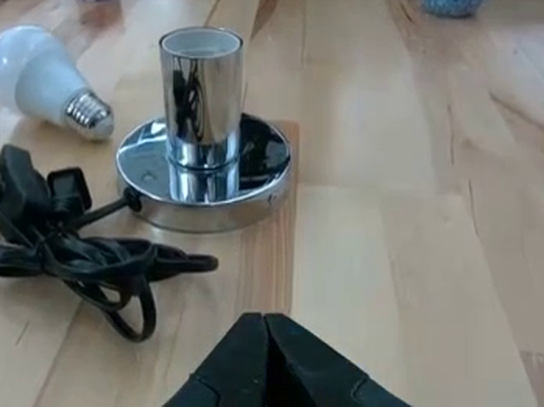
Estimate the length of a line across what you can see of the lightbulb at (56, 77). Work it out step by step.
True span: about 4.3 cm
Opposite edges: (39, 117), (66, 54)
Span in pixels = sqrt((66 - 39)^2 + (117 - 54)^2) = 69 px
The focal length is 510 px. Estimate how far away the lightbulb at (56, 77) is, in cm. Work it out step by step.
Distance from the camera = focal length * true span / span in pixels = 510 * 4.3 / 69 = 31.8 cm
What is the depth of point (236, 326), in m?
0.097
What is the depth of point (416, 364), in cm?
19.8
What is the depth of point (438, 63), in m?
0.407
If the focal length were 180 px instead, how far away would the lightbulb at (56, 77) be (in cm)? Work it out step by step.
Distance from the camera = focal length * true span / span in pixels = 180 * 4.3 / 69 = 11.2 cm
